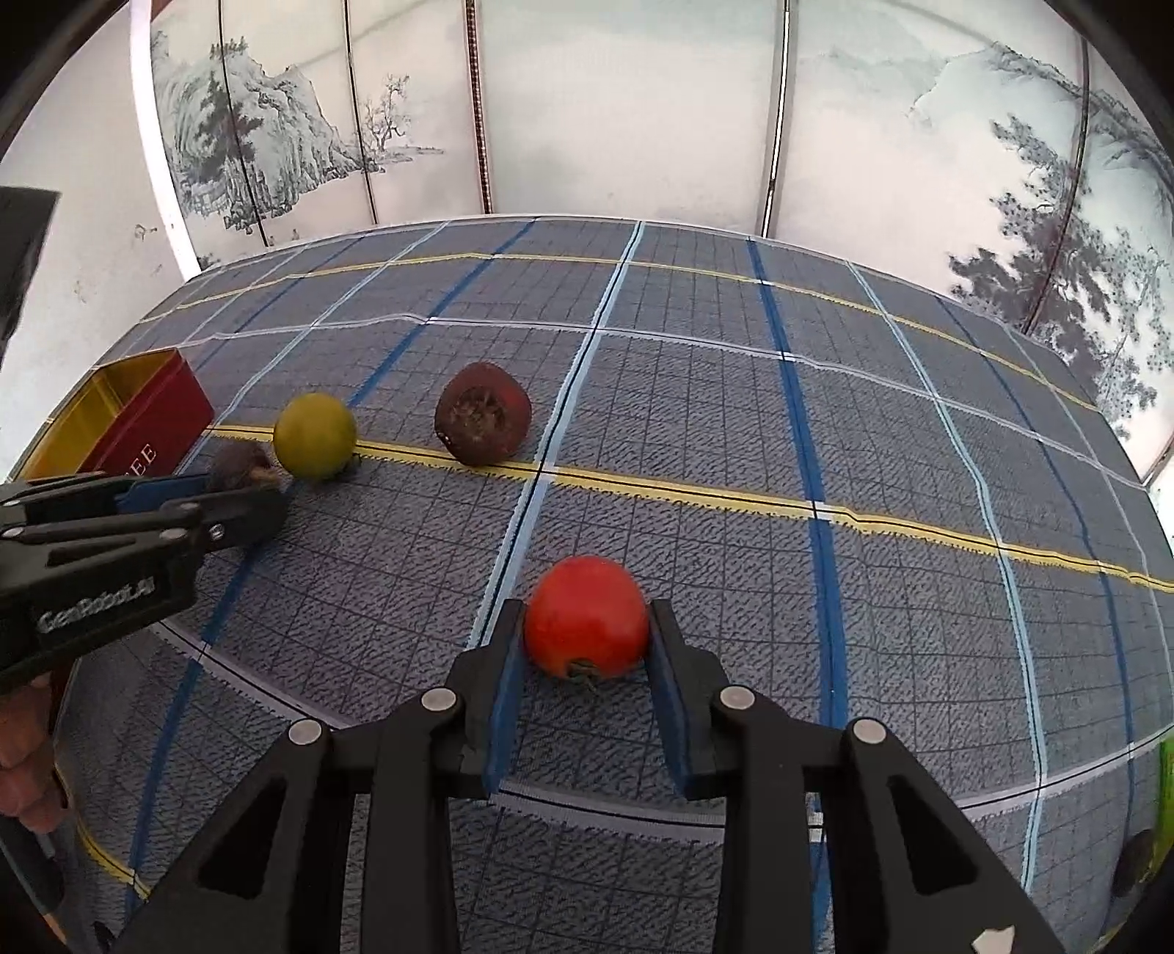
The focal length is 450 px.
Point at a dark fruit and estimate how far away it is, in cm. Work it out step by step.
Location: (483, 409)
Opposite edges: (450, 453), (514, 380)
Span in pixels = sqrt((514 - 450)^2 + (453 - 380)^2) = 97 px
Real span: about 3.5 cm
Depth = focal length * real span / span in pixels = 450 * 3.5 / 97 = 16.2 cm
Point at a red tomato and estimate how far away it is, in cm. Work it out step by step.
Location: (585, 614)
Opposite edges: (525, 615), (647, 617)
Span in pixels = sqrt((647 - 525)^2 + (617 - 615)^2) = 122 px
Real span: about 2.9 cm
Depth = focal length * real span / span in pixels = 450 * 2.9 / 122 = 10.7 cm
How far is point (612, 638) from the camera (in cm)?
9.9
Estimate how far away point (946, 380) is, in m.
0.216
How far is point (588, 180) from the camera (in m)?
0.621
